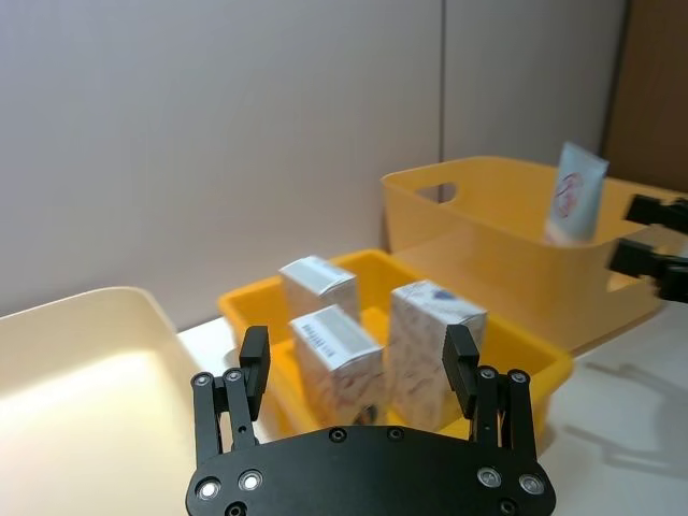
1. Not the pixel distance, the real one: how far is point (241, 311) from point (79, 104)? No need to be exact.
223 millimeters
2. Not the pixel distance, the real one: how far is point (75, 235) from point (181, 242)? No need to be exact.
95 millimeters
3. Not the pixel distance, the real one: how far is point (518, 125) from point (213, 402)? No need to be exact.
694 millimeters
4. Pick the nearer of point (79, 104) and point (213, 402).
point (213, 402)
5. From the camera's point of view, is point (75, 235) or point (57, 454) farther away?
point (75, 235)
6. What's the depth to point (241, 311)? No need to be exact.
395 millimeters
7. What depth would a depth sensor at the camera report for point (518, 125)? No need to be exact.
694 millimeters
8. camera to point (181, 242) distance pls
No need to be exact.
443 millimeters
